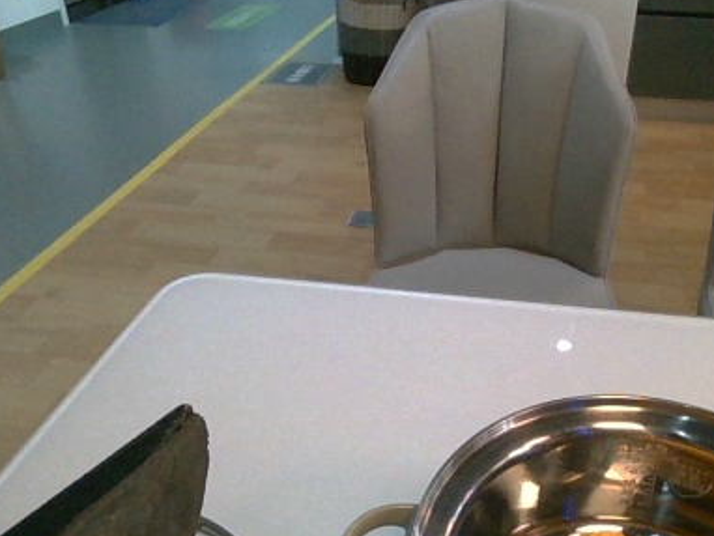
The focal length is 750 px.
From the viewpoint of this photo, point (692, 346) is 0.70 metres away.
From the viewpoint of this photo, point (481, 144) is 1.38 metres away.
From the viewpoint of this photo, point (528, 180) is 1.39 metres away.
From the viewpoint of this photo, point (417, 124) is 1.36 metres away.
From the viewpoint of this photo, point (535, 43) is 1.26 metres away.
